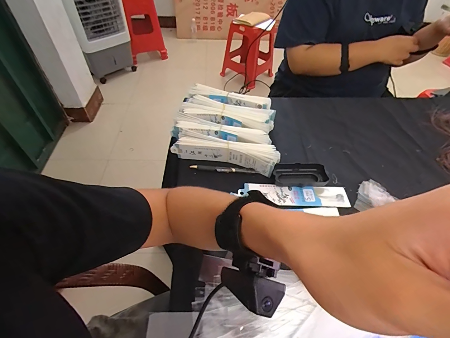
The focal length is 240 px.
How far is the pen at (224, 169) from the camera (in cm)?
52.5
